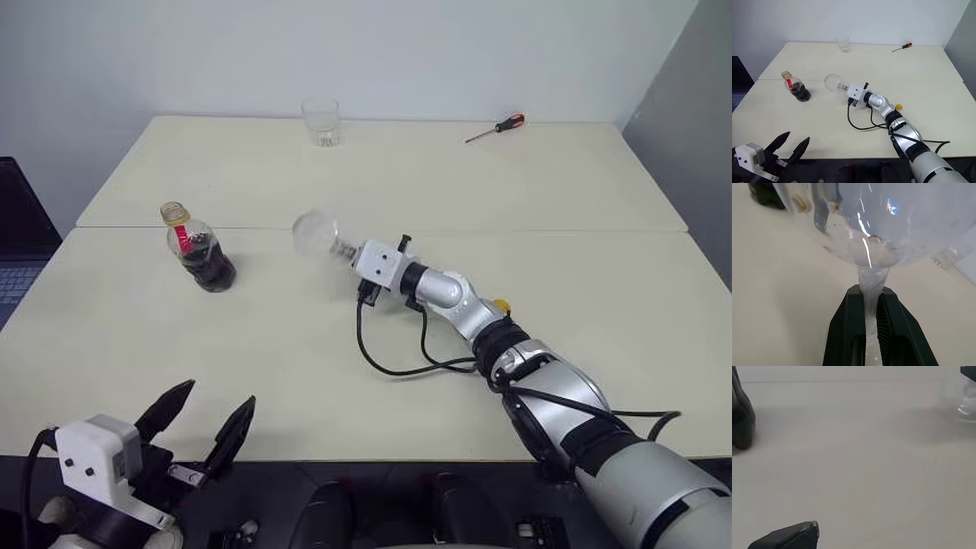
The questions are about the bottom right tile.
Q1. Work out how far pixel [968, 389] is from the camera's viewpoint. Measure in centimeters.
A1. 38

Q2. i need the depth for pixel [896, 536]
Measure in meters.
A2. 0.23

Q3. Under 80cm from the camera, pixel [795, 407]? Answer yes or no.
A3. yes

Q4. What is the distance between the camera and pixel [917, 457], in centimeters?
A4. 30

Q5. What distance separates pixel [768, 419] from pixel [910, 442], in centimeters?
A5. 14

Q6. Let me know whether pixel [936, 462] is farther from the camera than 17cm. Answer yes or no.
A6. yes

